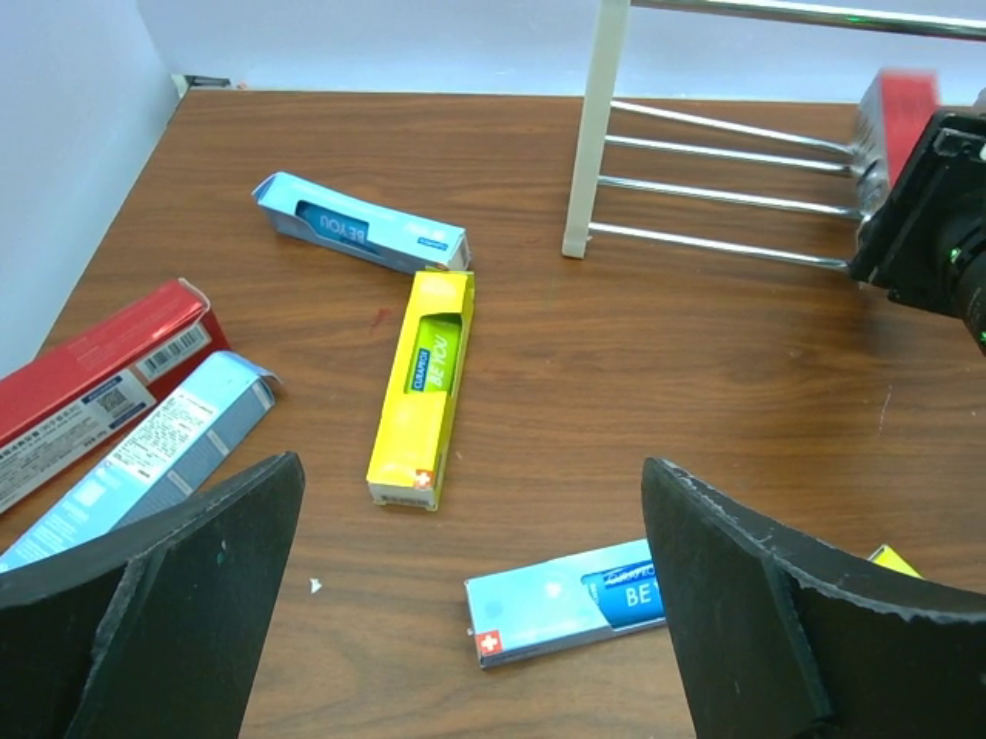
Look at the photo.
Q: In terms of the image's left and right, which way does the red toothpaste box at x=90, y=385 go to reach the yellow box at x=405, y=473?
A: right
Q: To reach the red toothpaste box at x=90, y=385, which way would the blue box at x=395, y=239 need to slide across the image, right or left?
A: left
Q: I need the image direction: is the blue box at x=395, y=239 up or down from the red toothpaste box at x=90, y=385 in this shot?
A: up
Q: Which direction in the image, down or up, should the yellow box at x=405, y=473 be moved toward the blue box at x=395, y=239?
A: up
